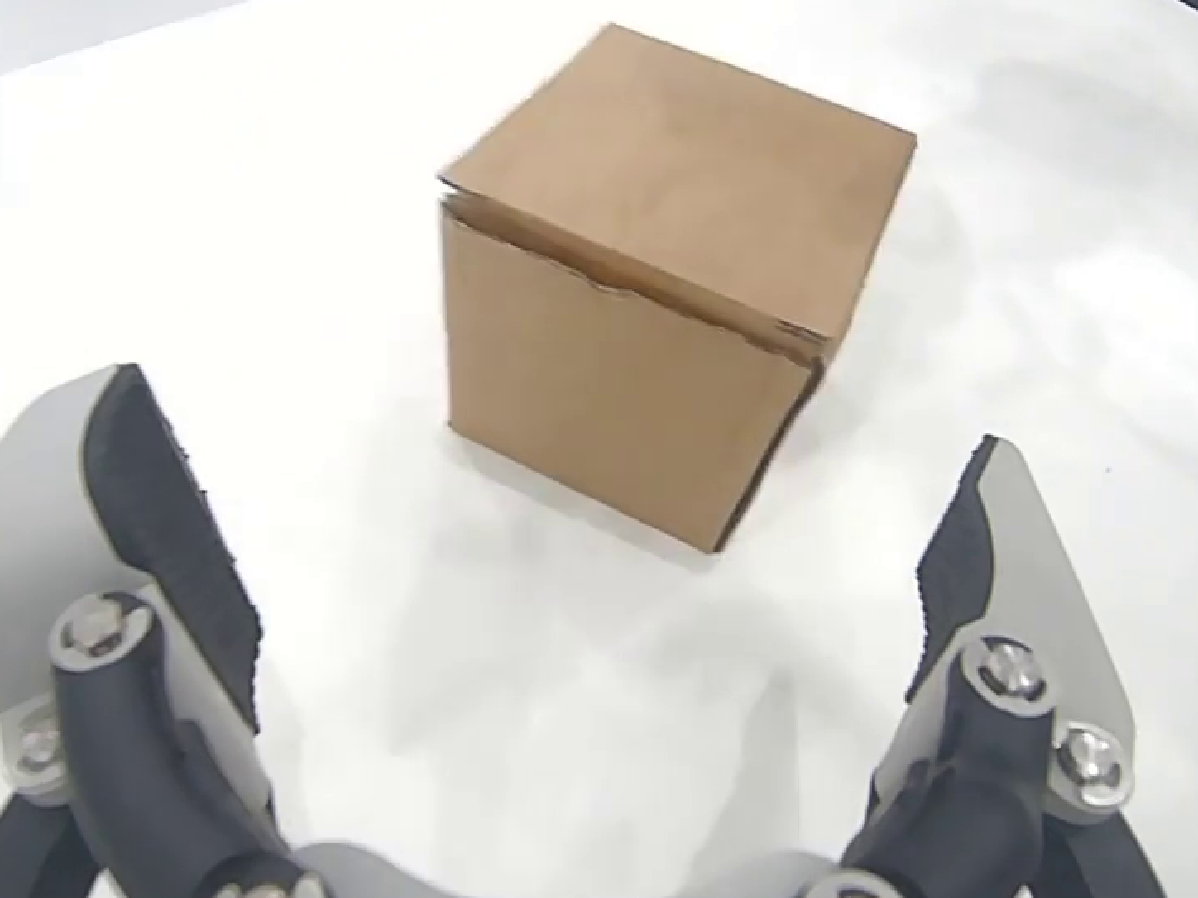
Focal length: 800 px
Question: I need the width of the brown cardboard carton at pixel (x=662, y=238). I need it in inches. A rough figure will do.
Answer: 3in

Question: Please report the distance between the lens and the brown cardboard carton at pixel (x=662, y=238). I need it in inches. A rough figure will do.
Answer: 6in

